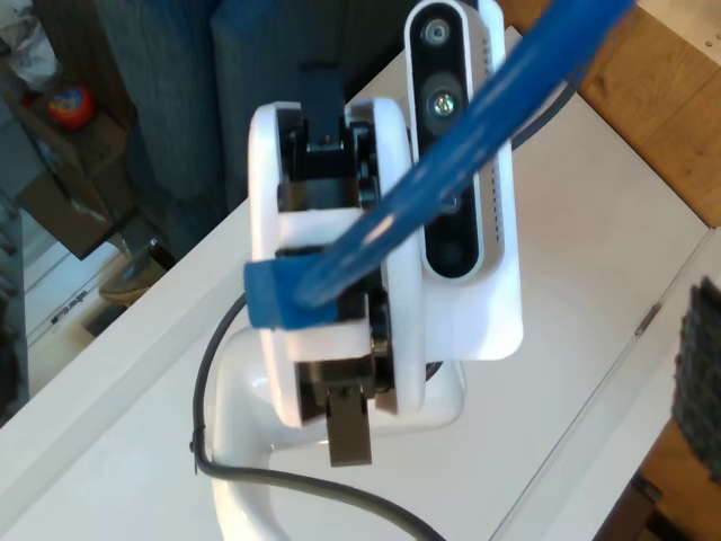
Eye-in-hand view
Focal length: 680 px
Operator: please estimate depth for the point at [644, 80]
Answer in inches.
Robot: 69.4 inches
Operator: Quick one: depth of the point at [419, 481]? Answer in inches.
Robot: 56.8 inches
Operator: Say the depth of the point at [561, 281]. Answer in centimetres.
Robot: 170.6 centimetres
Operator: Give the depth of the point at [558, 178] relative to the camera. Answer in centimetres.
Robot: 181.1 centimetres
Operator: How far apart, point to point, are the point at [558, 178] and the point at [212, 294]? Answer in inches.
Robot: 37.3 inches
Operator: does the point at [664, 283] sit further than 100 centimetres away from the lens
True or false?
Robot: True
